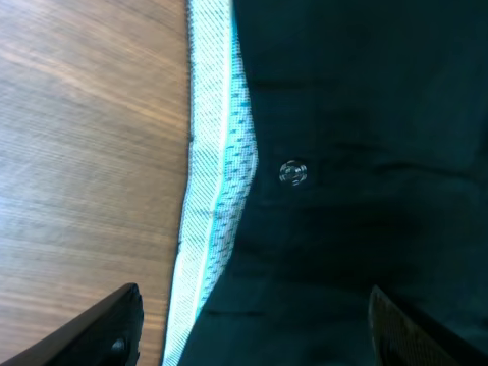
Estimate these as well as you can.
[request] So is the dark cloth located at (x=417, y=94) left of the fingers, or right of them?
[reply] Right
[request] In the image, to point at the dark cloth, up or down for the end effector?
[reply] Up
[request] How far forward until the jaws are level with the dark cloth?
[reply] Around 0.141 m
